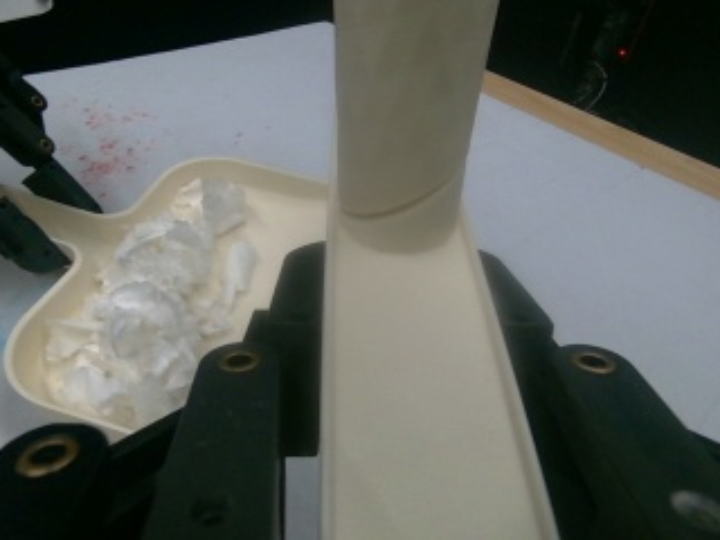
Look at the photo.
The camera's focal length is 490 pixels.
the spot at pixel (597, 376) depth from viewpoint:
6.9 cm
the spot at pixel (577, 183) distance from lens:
34.8 cm
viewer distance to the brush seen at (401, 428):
6.8 cm
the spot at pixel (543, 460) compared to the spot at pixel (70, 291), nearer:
The spot at pixel (543, 460)
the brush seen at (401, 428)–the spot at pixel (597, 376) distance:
2.8 cm
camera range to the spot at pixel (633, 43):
168.3 cm
